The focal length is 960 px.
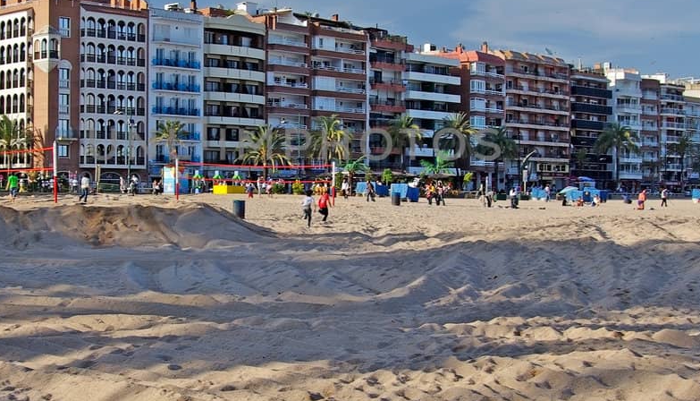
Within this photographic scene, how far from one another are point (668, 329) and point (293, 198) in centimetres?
4832

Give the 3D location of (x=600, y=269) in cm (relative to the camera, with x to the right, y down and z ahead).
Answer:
(560, 154, 2211)

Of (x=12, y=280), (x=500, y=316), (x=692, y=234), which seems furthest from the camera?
(x=692, y=234)

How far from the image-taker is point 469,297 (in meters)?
17.6

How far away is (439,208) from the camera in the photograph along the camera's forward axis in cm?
5799

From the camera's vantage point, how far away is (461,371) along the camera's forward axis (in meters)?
10.7

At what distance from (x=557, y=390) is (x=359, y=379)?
6.53 feet

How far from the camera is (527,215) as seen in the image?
5087cm

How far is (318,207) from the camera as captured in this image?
151 feet

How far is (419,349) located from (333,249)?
14.9 m

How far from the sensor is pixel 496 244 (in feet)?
84.6

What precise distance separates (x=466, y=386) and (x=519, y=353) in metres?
2.14

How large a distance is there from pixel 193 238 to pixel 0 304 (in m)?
13.3

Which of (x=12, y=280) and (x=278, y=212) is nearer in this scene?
(x=12, y=280)

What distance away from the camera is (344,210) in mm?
48735

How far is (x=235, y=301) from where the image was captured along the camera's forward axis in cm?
1616

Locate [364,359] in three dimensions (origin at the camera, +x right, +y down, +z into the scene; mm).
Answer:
(154, 1829, 11271)

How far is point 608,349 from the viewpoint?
12.2 meters

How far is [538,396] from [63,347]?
5576 mm

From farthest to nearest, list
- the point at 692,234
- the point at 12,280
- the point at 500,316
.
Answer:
the point at 692,234, the point at 12,280, the point at 500,316

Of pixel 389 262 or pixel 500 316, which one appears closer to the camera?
pixel 500 316

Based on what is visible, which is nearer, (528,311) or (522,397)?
(522,397)

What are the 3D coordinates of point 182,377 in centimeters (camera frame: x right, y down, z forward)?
(-177, 186, 1015)
